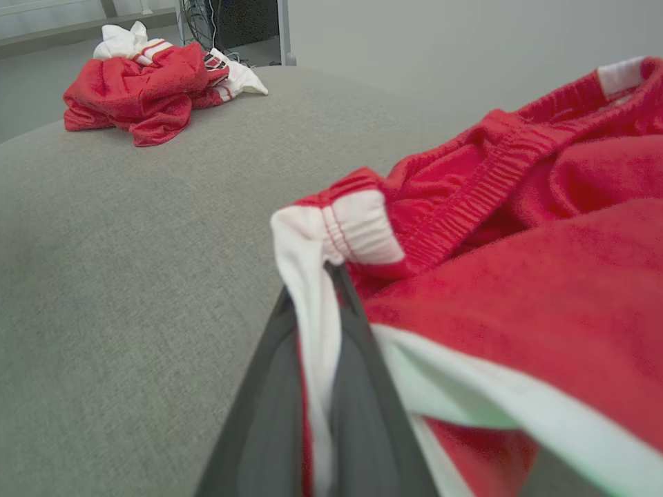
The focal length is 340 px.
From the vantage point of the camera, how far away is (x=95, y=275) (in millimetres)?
192

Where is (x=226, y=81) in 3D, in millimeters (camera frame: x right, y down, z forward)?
(-115, -185, 364)

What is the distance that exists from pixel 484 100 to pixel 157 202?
602mm

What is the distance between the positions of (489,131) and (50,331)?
0.767ft

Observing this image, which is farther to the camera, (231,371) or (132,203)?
(132,203)

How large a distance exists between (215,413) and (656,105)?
8.80 inches

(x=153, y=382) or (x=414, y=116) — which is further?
(x=414, y=116)

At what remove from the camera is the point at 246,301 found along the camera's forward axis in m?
0.17

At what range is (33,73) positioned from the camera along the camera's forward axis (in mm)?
1886

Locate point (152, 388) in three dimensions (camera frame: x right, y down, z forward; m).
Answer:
(-0.079, 0.062, 0.144)

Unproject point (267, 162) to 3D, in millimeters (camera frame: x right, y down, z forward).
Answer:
(-51, -69, 267)

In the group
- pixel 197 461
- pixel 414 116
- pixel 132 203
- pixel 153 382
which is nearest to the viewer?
pixel 197 461

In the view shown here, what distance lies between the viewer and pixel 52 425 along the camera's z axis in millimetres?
136

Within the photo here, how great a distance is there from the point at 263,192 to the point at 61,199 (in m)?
0.16

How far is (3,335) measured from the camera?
170 millimetres

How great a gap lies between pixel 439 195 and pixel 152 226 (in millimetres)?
180

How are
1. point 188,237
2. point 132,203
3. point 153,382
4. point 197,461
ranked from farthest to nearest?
point 132,203 > point 188,237 > point 153,382 > point 197,461

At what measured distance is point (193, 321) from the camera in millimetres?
166

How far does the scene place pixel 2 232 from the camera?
0.23 m

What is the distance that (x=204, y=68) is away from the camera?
32.1cm

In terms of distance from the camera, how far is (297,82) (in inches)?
17.32

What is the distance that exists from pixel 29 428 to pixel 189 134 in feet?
0.83
